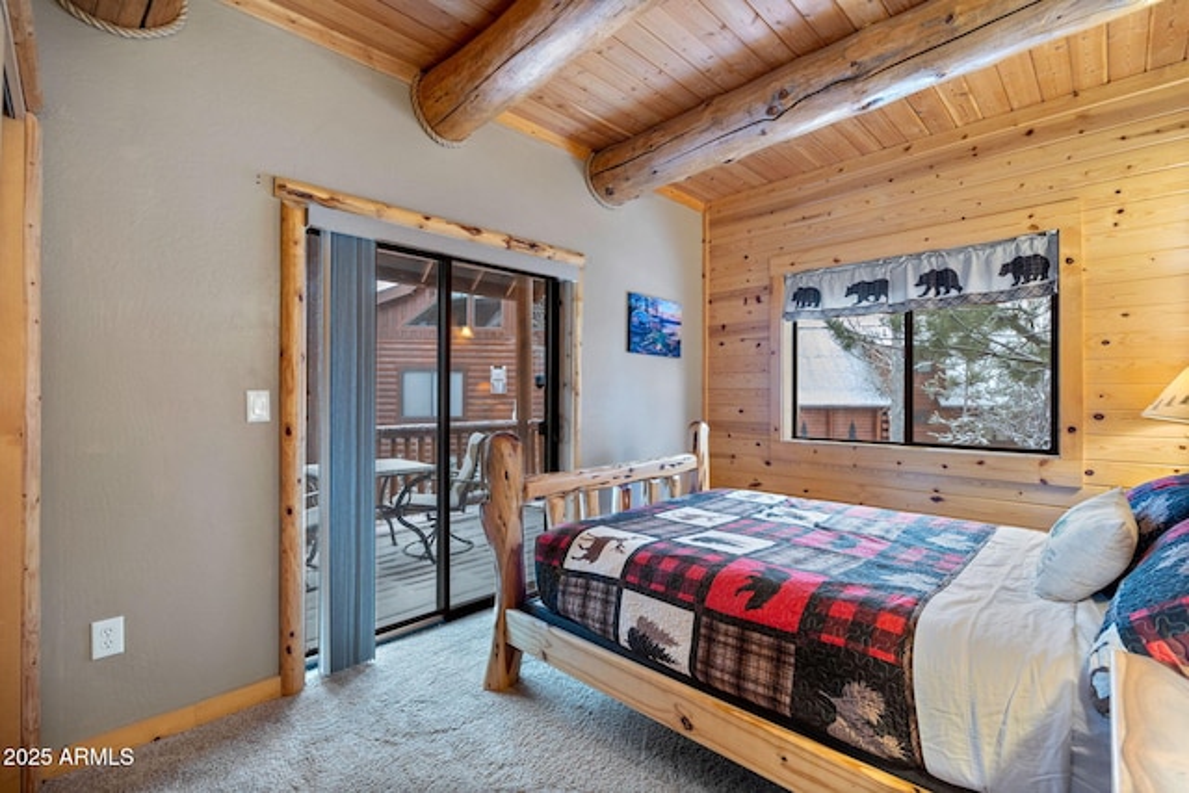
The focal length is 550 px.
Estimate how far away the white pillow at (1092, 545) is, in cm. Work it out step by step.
Edges: (1087, 498), (1087, 599)
Real span ≈ 26.2 cm
Span in the image = 599 - 498 = 101 px
Depth = focal length · real span / span in the image = 550 · 26.2 / 101 = 142.7 cm
